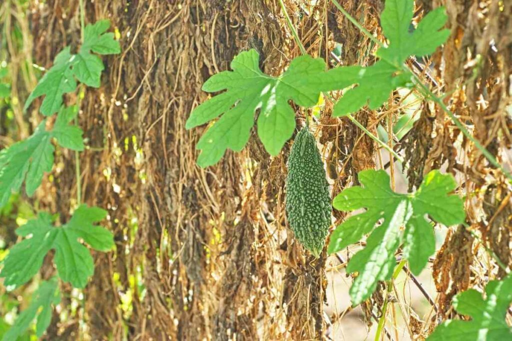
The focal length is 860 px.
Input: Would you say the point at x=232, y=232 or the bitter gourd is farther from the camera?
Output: the point at x=232, y=232
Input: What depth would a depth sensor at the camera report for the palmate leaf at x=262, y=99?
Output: roughly 67.9 centimetres
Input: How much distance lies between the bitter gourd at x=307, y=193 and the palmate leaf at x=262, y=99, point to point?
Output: roughly 8.4 centimetres
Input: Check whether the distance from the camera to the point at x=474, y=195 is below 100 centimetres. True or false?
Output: true
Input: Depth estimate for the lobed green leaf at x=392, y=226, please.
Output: roughly 63.1 centimetres
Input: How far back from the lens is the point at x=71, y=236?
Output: roughly 89.3 centimetres
